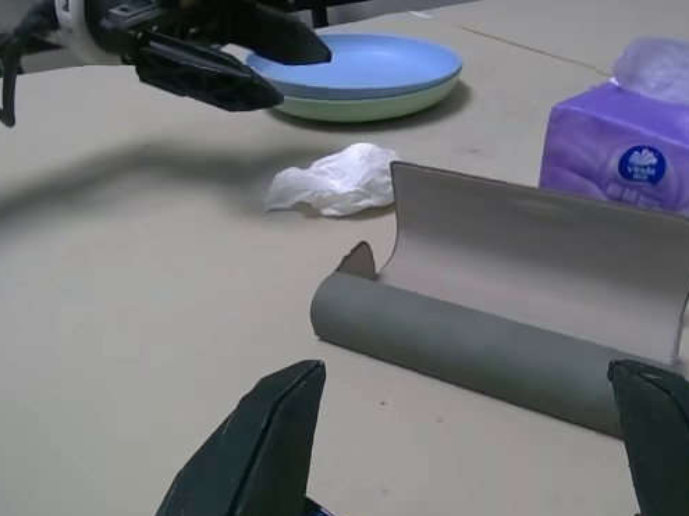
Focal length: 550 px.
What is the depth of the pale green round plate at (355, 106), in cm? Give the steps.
Actual span: about 13.5 cm
Edges: (288, 115), (448, 94)
Span in the image = sqrt((448 - 288)^2 + (115 - 94)^2) = 161 px
Depth = focal length * actual span / span in the image = 550 * 13.5 / 161 = 46.1 cm
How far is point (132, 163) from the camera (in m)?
0.393
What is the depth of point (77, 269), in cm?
29.1
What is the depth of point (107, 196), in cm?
35.4
